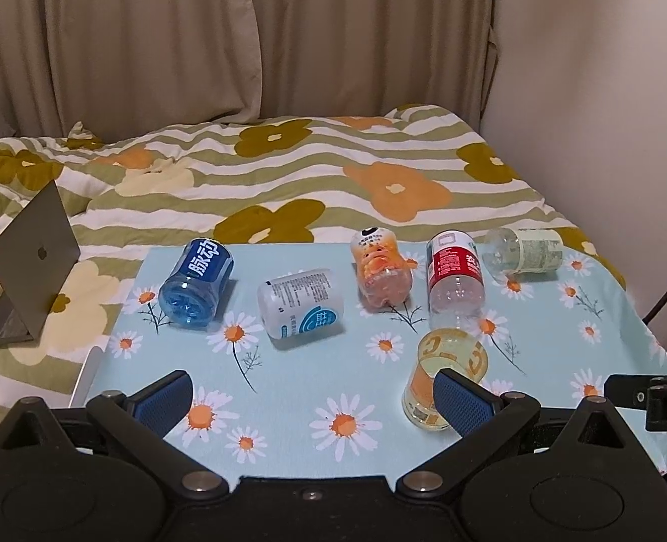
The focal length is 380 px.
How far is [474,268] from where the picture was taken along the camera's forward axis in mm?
396

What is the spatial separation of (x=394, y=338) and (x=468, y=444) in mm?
323

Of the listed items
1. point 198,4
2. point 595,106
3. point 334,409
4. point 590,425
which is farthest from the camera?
point 198,4

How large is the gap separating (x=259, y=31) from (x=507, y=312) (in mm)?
1284

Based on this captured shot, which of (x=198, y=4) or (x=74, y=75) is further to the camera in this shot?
(x=74, y=75)

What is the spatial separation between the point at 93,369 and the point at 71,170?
857mm

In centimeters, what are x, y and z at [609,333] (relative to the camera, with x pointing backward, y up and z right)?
(-40.2, -7.9, 37.6)

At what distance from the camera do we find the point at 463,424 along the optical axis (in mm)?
115

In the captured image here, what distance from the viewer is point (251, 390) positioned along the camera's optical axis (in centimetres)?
33.7

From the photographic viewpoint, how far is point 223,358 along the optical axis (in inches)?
14.25

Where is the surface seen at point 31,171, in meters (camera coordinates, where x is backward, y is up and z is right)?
(-0.806, 0.309, -0.877)

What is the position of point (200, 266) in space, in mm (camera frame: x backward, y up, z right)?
(-377, 5, -139)

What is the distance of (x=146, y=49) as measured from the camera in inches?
44.16

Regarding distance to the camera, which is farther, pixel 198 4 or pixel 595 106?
pixel 198 4

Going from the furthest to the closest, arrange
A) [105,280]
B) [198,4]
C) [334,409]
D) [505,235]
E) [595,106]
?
[198,4]
[595,106]
[105,280]
[505,235]
[334,409]

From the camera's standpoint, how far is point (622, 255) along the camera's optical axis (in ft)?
2.68

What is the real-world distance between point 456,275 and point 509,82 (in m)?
1.24

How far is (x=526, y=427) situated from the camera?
0.08 m

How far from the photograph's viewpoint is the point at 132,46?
1.11 meters

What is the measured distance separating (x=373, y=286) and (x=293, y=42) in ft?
4.22

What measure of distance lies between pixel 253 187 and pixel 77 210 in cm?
52.1

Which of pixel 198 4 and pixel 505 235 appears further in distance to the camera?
pixel 198 4

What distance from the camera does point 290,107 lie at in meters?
1.47
